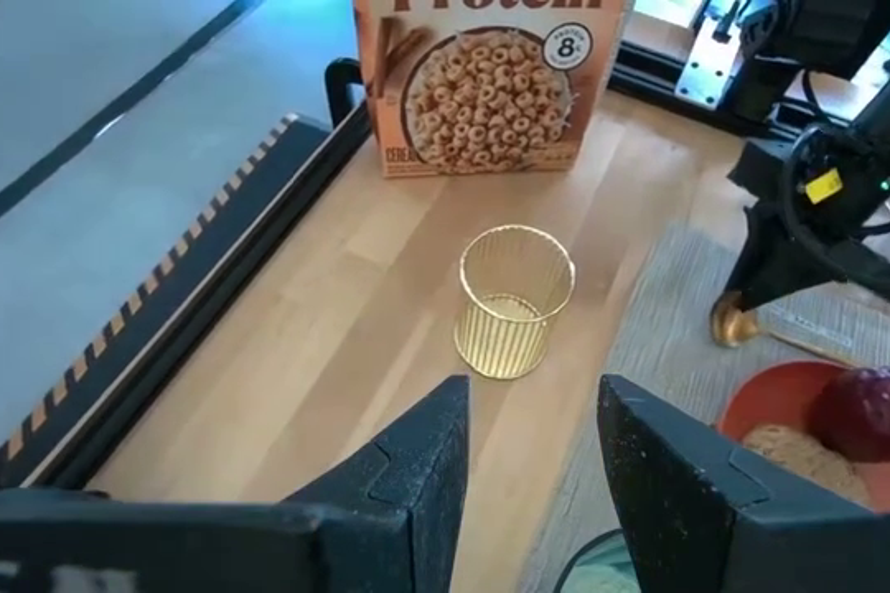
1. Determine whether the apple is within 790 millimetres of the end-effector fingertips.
yes
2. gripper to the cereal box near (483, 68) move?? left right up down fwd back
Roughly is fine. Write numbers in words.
eleven millimetres to the left, then eighty-nine millimetres up, then four hundred five millimetres forward
